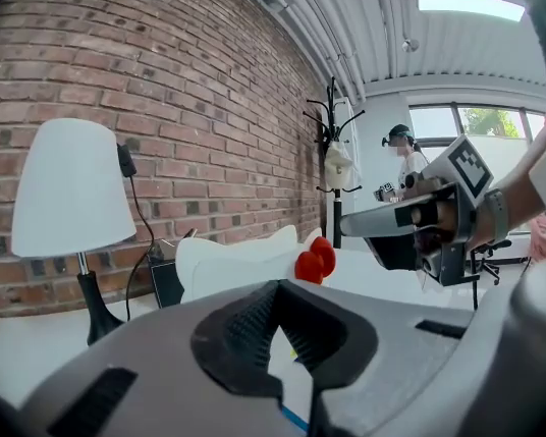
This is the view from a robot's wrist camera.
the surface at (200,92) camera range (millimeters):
415
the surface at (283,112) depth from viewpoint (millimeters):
833
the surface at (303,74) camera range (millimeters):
1049
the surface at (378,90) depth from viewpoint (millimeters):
1645
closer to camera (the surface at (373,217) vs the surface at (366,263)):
surface at (373,217)
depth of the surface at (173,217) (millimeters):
415
